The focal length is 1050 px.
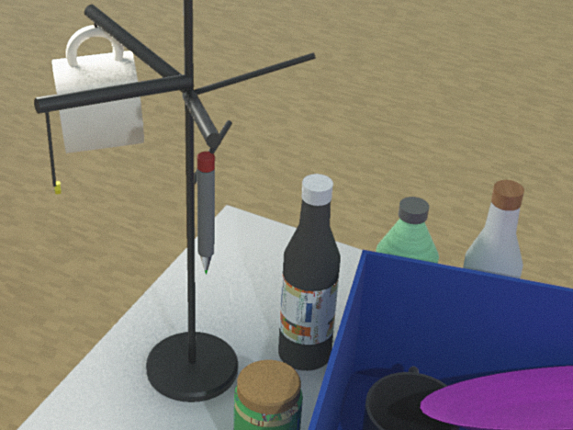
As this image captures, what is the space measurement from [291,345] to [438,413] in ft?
0.816

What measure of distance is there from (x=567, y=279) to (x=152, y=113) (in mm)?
1208

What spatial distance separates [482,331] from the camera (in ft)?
3.522

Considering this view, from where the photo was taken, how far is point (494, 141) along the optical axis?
2869mm

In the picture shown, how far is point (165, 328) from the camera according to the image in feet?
3.928

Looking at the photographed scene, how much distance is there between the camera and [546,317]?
1.044 meters

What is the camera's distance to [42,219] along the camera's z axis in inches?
98.35

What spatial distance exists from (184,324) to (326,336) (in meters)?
0.175

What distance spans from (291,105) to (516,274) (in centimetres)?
193.9

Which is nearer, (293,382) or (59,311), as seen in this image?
(293,382)

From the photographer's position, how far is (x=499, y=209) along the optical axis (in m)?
1.048

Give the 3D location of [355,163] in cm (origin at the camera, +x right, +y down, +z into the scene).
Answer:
(18.1, -13.6, 275.2)

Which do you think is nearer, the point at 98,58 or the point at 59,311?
the point at 98,58

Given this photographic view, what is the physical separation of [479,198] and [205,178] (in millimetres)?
1877

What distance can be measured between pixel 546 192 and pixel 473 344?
167.5cm

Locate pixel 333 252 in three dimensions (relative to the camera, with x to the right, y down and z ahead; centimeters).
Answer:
(4.8, 3.8, 107.7)

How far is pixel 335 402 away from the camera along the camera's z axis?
1.007 meters

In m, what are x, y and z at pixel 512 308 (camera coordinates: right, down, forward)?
(0.225, 0.093, 1.047)

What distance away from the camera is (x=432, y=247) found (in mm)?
1080

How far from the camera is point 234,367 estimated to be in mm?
1134
